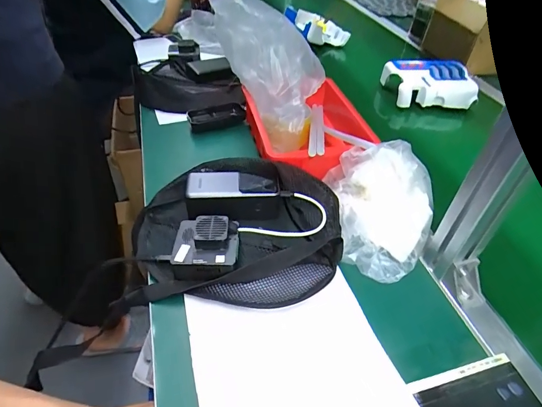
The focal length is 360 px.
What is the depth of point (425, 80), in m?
0.771
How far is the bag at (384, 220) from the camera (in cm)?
49.3
